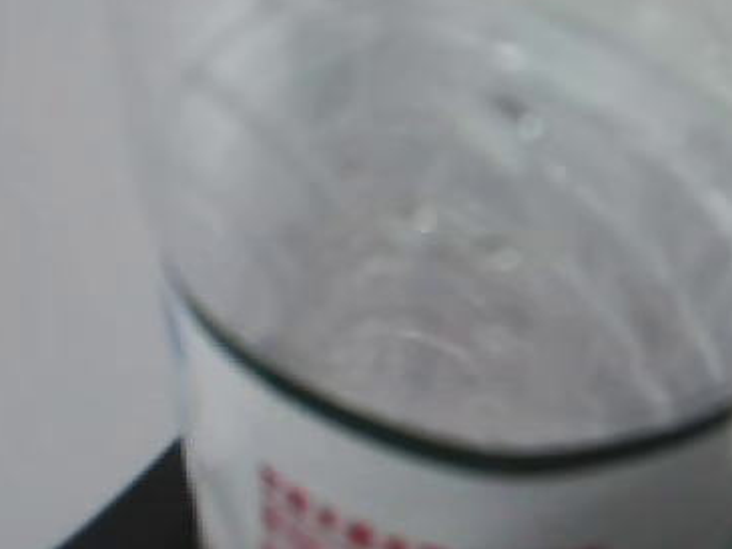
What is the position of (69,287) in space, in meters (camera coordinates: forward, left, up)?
(0.295, 0.085, -0.003)

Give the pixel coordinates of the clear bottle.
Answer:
(518, 179)

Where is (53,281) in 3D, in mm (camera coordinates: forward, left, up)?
(294, 89, -1)

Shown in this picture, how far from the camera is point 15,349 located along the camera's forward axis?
0.958 feet

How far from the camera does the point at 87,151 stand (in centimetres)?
29.3

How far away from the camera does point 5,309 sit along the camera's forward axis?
290mm

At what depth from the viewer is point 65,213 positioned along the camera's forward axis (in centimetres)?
29.3

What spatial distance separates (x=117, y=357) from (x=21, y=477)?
0.041 m

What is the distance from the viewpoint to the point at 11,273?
289mm

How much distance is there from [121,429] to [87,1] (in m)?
0.126

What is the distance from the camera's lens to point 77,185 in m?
0.293

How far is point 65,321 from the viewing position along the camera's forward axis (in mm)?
296

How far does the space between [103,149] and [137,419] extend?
0.081m

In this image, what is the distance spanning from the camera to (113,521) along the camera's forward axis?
0.293 feet
